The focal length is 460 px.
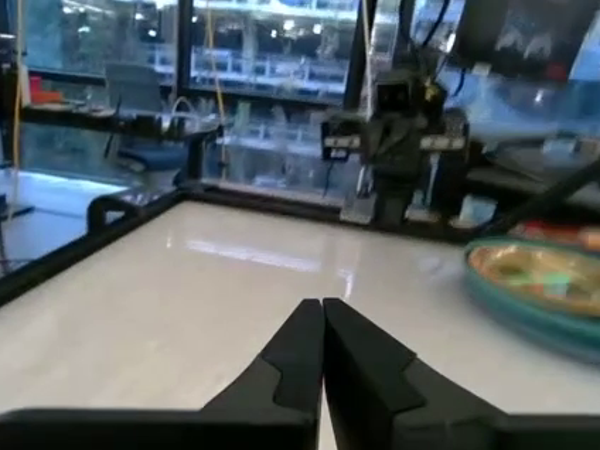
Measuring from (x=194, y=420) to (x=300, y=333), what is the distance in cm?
5.1

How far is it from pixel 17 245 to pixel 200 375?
8.144 feet

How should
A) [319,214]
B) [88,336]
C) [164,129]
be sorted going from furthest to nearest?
[164,129] > [319,214] > [88,336]

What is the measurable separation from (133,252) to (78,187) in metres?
3.29

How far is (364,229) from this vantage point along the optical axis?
0.77 metres

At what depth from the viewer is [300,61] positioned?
3.12 m

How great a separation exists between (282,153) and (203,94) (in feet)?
2.35

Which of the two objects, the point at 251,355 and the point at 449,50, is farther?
the point at 449,50

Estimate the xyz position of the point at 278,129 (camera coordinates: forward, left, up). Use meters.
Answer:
(3.234, 0.160, 0.668)

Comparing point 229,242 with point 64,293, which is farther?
point 229,242

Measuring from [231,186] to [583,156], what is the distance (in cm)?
88.9

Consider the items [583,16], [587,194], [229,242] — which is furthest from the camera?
[583,16]

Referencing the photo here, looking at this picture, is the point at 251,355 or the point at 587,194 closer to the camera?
the point at 251,355

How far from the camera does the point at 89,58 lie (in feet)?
10.73

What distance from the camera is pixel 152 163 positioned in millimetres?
2900

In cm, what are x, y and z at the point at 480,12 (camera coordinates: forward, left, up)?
(94.6, -36.1, 42.7)

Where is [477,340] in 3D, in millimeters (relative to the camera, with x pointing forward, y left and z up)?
(477, -182, -119)

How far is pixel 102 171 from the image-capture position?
130.44 inches

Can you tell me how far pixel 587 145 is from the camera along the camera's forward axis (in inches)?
51.92

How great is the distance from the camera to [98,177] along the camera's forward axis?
332.8 centimetres

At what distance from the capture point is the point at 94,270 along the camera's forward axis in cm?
52.2

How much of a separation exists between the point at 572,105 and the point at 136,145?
2.82 metres

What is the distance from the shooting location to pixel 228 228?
711mm
